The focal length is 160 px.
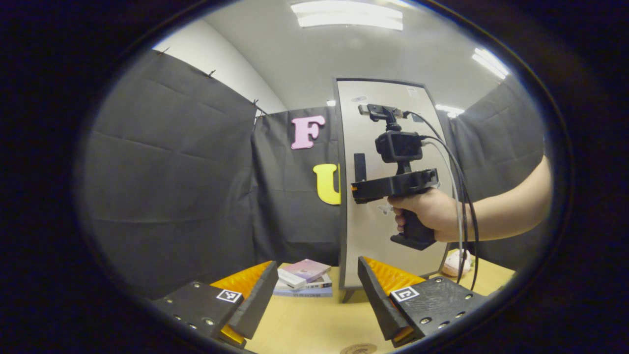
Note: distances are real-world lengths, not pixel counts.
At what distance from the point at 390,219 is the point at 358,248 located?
0.134m

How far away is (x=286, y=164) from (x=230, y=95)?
31.43 inches

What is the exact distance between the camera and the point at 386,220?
0.400m

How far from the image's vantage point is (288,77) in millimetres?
1993

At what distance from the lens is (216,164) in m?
0.844

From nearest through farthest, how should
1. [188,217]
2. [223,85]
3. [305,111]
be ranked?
1. [188,217]
2. [223,85]
3. [305,111]

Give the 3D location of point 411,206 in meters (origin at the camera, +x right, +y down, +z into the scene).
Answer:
(0.138, 0.044, 0.187)

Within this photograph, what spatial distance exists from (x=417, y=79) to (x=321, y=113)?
1.999 m

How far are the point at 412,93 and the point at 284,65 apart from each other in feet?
6.929

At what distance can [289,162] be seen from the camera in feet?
3.757

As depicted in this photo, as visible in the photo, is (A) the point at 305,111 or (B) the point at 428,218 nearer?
(B) the point at 428,218

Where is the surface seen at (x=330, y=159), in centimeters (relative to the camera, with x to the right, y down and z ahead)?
(12.1, -15.9, 111.2)

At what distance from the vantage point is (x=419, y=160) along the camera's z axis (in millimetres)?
402

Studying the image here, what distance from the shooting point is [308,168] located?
1.116 metres

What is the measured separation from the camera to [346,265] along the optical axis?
1.345 feet

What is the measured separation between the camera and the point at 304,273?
59.2cm

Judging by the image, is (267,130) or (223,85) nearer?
(223,85)

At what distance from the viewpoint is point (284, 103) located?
9.053 ft

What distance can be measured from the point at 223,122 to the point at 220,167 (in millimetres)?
370

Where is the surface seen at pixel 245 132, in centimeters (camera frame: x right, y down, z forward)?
(-55.3, -42.4, 114.1)

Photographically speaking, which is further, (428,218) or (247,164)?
(247,164)

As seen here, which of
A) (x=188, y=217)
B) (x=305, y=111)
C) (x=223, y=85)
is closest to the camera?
(x=188, y=217)

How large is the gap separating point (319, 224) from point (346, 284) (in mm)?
587
